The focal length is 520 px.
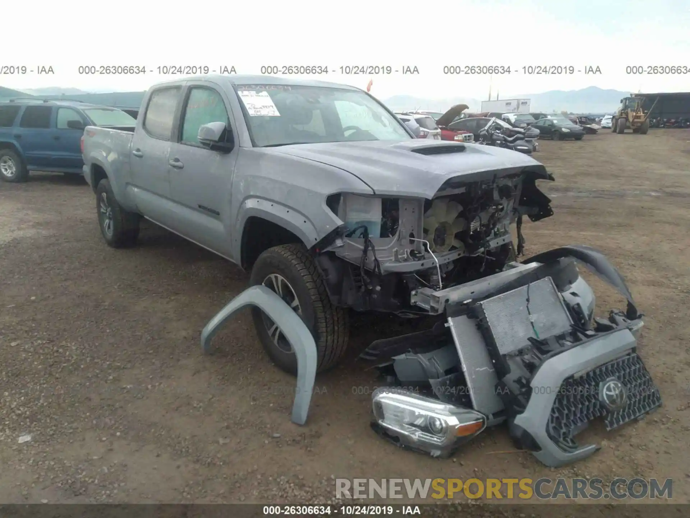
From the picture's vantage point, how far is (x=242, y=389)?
131 inches

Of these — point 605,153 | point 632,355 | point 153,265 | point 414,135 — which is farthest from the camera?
point 605,153

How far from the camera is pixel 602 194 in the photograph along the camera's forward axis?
1029 centimetres

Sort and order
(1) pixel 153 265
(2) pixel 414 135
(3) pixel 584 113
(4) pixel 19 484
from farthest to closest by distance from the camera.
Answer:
1. (3) pixel 584 113
2. (1) pixel 153 265
3. (2) pixel 414 135
4. (4) pixel 19 484

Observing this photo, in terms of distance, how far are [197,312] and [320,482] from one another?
2337 millimetres

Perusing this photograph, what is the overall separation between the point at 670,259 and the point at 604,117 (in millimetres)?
44532

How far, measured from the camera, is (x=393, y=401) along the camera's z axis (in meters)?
2.75

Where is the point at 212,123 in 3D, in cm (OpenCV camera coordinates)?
(-93, -96, 365)

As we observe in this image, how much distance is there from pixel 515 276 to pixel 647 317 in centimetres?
184

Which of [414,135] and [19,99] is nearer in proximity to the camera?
[414,135]

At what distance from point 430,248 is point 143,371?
211cm

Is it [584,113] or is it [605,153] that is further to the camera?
[584,113]

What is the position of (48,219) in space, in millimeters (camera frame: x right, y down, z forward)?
(-4501, -598, 7852)

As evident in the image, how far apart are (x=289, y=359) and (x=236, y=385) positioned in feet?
1.28

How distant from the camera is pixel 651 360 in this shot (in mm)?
3656

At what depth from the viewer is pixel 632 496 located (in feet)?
8.09

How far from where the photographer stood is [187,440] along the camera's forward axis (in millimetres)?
2850

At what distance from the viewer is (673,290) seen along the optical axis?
4.90 metres

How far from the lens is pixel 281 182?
322 centimetres

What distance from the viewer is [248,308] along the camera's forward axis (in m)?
3.86

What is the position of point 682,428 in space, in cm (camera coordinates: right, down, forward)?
(192, 96, 294)

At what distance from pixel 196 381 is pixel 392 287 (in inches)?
58.6

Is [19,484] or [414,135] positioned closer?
[19,484]
